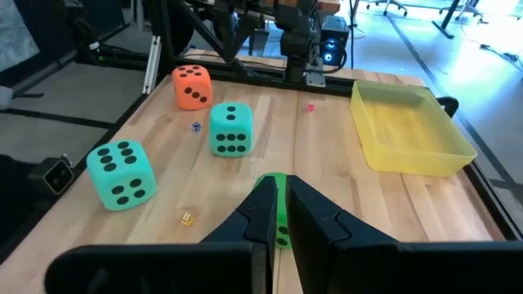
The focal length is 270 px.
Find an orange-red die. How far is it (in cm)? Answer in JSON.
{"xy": [191, 77], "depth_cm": 58.9}
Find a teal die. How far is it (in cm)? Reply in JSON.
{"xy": [120, 170], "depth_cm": 37.8}
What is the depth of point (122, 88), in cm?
226.0
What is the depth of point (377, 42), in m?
3.429
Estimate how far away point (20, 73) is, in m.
2.134
